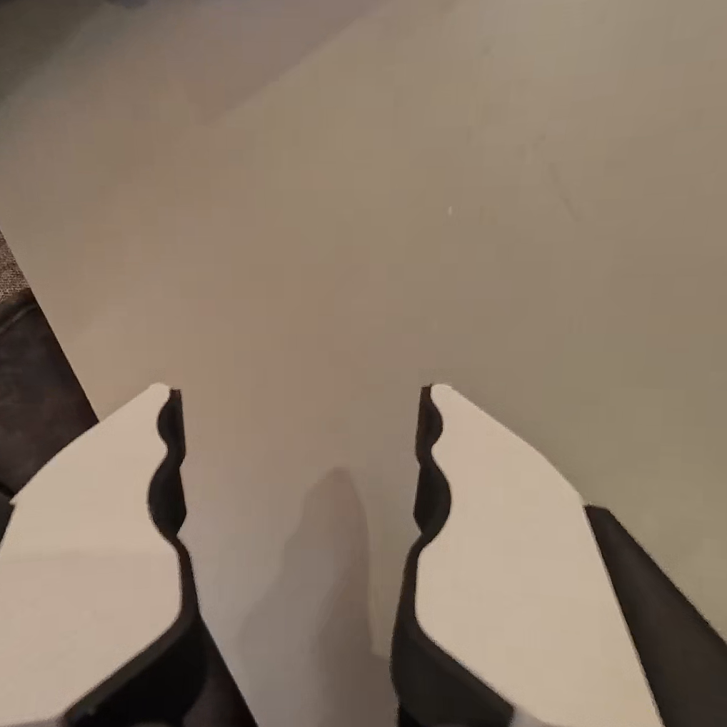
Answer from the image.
<question>Which is the far one, point (304, 293) or point (51, 351)?</question>
<answer>point (51, 351)</answer>
<question>am i right that point (715, 604) is further from camera than point (693, 115)
(yes/no)</question>
<answer>no</answer>
<question>Tell me the depth offset from point (465, 334) to point (141, 75).</question>
<answer>71 millimetres</answer>
